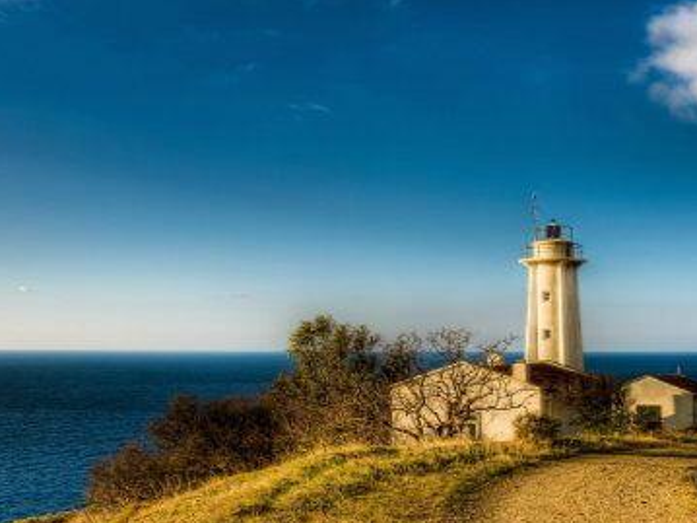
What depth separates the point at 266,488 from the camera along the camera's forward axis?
19523 mm

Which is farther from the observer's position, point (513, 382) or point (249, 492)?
point (513, 382)

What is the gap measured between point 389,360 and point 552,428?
17.0 m

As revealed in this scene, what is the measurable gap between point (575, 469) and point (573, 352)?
22435 mm

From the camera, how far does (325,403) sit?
142 feet

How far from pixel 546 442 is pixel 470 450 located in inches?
140

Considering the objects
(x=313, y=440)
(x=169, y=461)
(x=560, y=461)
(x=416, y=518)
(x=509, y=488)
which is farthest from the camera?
(x=169, y=461)

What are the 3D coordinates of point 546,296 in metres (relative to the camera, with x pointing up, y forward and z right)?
(-1.98, 43.95, 10.98)

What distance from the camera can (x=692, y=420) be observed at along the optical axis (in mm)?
41556

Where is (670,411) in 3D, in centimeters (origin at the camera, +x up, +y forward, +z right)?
(-786, 4136, 1687)

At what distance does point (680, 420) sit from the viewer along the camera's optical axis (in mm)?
41253

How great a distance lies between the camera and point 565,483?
19.7 metres

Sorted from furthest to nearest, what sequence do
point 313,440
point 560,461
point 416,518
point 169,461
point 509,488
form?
point 169,461 > point 313,440 > point 560,461 > point 509,488 > point 416,518

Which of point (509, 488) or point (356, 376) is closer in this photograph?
point (509, 488)

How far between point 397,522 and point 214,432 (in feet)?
103

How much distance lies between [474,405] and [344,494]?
19845mm

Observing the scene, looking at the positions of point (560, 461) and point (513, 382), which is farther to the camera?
point (513, 382)

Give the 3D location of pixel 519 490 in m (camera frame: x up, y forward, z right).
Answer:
(-5.45, 18.77, 4.06)

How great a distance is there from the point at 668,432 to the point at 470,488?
19219 mm

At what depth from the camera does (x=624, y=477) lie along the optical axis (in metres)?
20.5

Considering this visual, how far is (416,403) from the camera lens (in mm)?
35816

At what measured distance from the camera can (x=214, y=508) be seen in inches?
717

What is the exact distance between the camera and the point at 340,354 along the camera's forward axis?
4603cm
